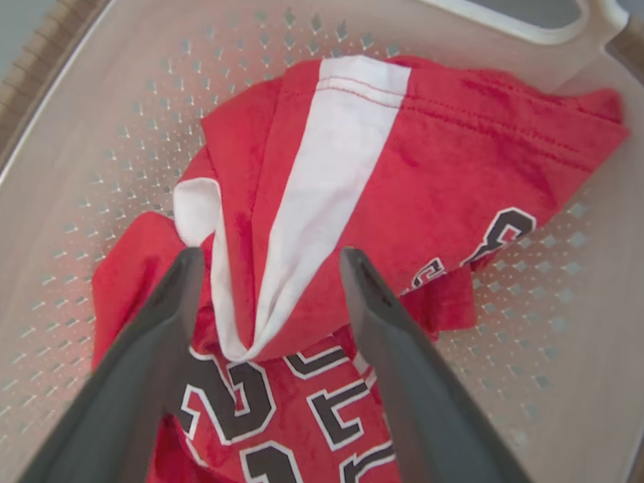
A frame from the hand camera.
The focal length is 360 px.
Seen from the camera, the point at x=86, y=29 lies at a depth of 0.123m.
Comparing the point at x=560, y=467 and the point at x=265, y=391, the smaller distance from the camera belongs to the point at x=560, y=467.
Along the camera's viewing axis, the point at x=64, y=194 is 0.152m out.
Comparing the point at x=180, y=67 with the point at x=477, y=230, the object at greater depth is the point at x=180, y=67.
